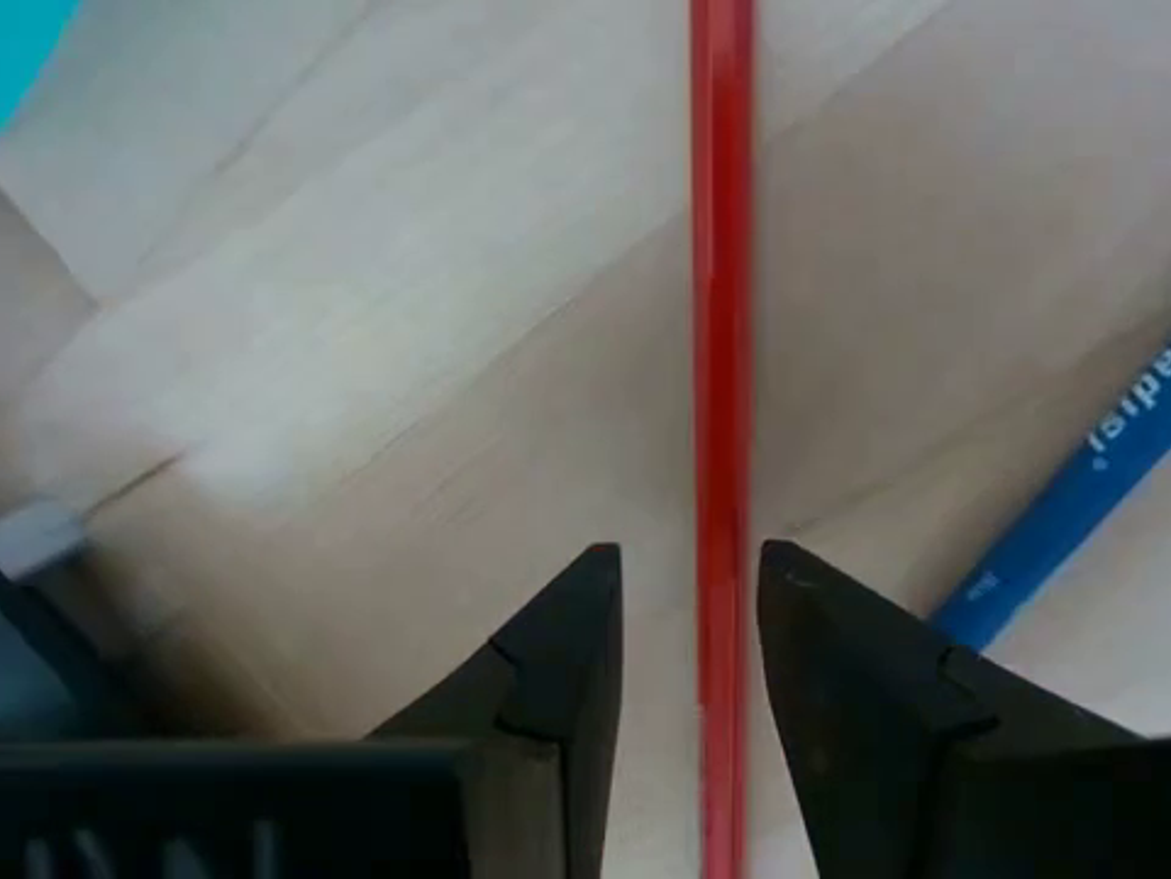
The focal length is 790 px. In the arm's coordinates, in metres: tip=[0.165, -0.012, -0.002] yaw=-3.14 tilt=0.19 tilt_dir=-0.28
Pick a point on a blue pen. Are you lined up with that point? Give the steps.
Blue pen: pixel (1155, 418)
Spot straight below the gripper: (692, 553)
Gap right in the image ≈ 0.058 m
Gap up in the image ≈ 0.025 m
Image right, in the arm's axes = (cos(yaw), sin(yaw)) = (cos(-3.14), sin(-3.14)) = (-1.000, -0.002)
Image up, in the arm's axes = (-sin(yaw), cos(yaw)) = (0.002, -1.000)
Move = gap right · image right + gap up · image up = 0.058 · (-1.000, -0.002) + 0.025 · (0.002, -1.000) = (-0.058, -0.025) m
Goal = tip + move = (0.165, -0.012) + (-0.058, -0.025) = (0.107, -0.037) m
Length of the move = √((-0.058)² + (-0.025)²) = 0.063 m
Lined up (within 0.02 m)? 0.063 ≥ 0.02, so no
